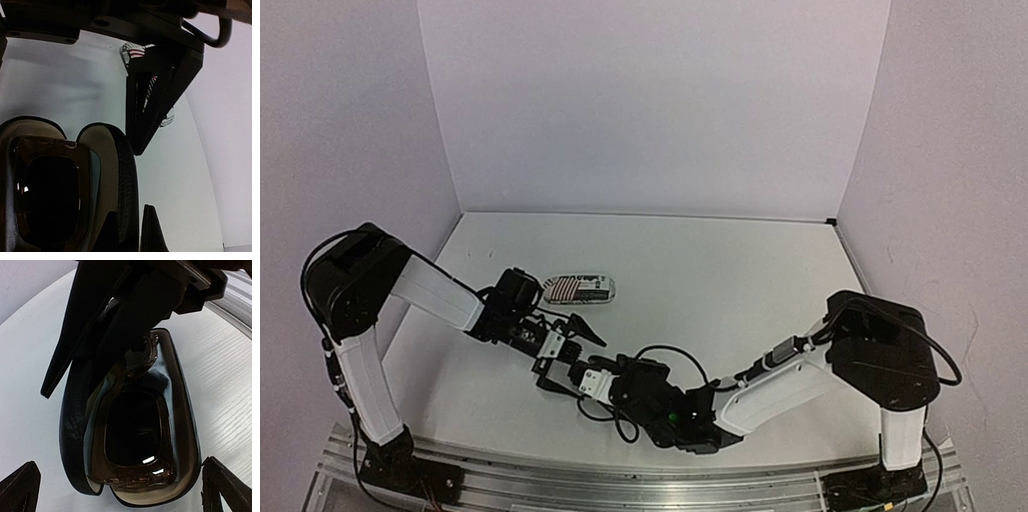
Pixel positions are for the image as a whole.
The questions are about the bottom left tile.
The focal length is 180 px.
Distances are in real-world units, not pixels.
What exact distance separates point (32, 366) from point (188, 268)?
267mm

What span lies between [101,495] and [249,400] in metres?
0.144

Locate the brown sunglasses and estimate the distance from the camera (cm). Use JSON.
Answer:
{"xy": [135, 430], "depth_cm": 10.1}

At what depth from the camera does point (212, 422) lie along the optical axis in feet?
0.419

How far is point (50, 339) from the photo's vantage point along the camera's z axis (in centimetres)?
28.5

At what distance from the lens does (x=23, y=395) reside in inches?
9.17

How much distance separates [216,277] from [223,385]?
3.55 inches

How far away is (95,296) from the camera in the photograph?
0.066 metres

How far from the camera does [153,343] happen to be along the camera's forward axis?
0.450 ft

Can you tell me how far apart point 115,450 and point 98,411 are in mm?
27

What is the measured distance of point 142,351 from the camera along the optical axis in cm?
13.2

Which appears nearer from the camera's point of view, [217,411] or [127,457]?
[127,457]

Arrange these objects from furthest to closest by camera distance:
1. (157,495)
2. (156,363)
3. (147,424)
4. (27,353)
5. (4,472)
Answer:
(27,353) → (4,472) → (156,363) → (147,424) → (157,495)

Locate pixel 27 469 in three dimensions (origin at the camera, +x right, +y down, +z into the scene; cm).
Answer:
(-5.1, 4.5, 7.7)

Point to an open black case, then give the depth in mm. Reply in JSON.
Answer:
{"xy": [185, 434], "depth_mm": 97}

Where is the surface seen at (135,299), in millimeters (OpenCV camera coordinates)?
(4, -36, 69)

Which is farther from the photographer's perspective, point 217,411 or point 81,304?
point 217,411

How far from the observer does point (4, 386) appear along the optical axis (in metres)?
0.272

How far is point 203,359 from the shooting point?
0.159 m
